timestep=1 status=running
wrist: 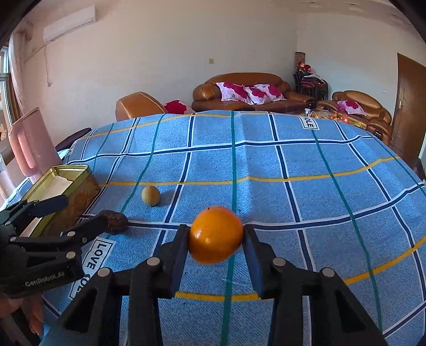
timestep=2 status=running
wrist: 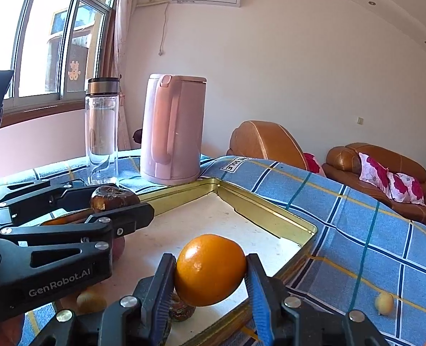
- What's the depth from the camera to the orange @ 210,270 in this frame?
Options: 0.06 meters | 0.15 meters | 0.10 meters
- 0.10 meters
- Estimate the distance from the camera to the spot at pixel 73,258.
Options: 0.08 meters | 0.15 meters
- 0.08 meters
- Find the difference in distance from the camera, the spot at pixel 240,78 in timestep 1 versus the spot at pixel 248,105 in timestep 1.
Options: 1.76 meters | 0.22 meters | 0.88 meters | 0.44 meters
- 0.44 meters
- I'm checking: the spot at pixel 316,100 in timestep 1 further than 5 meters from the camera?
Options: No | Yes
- No
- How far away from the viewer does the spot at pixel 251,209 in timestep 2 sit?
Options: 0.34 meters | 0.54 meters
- 0.34 meters
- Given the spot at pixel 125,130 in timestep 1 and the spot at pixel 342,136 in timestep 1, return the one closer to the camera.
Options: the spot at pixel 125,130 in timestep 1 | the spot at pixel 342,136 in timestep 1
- the spot at pixel 342,136 in timestep 1
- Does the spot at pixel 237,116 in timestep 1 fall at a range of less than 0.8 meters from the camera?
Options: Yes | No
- Yes
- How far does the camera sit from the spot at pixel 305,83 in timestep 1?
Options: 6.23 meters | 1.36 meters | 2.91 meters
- 2.91 meters
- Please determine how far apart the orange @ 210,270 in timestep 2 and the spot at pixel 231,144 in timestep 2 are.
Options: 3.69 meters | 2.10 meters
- 2.10 meters
